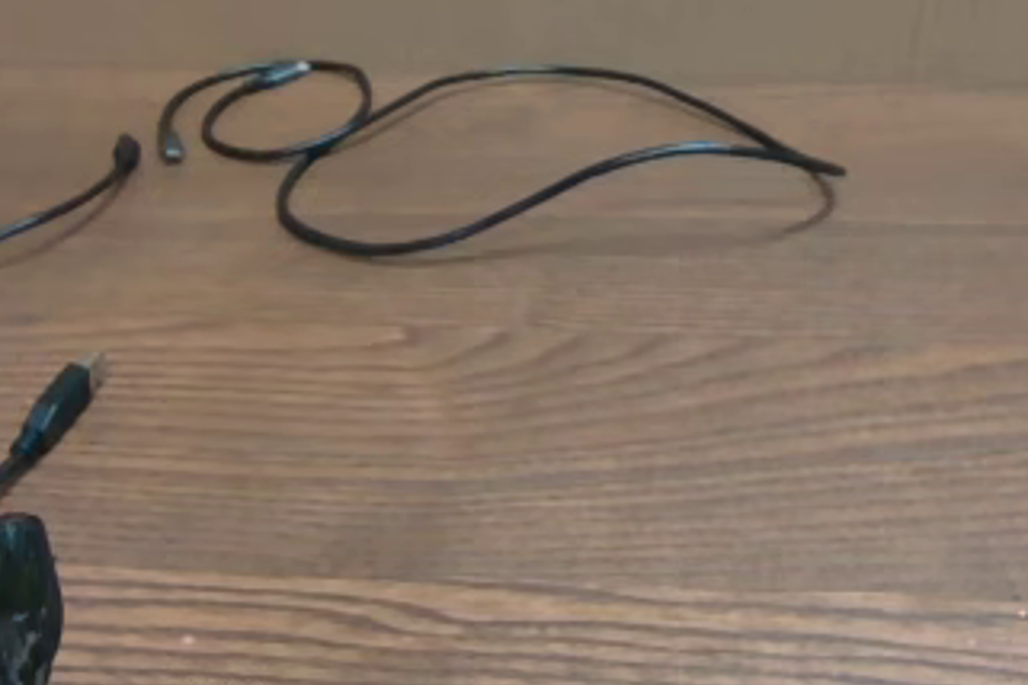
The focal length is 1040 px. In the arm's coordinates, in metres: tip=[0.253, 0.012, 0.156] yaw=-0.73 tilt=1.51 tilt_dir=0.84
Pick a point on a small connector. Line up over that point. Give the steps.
Small connector: at (68, 398)
Spot straight below the gripper: below the picture
Gap right in the picture ≈ -0.179 m
Gap up in the picture ≈ 0.216 m
Picture right, in the arm's axes = (cos(yaw), sin(yaw)) = (cos(-0.73), sin(-0.73)) = (0.745, -0.667)
Picture up, in the arm's axes = (-sin(yaw), cos(yaw)) = (0.667, 0.745)
Move = gap right * picture right + gap up * picture up = -0.179 * (0.745, -0.667) + 0.216 * (0.667, 0.745) = (0.011, 0.280) m
Goal = tip + move = (0.253, 0.012) + (0.011, 0.280) = (0.264, 0.292) m
Distance to move = sqrt(0.011^2 + 0.280^2) = 0.280 m
Already lined up (within 0.02 m)? 0.280 >= 0.02, so no
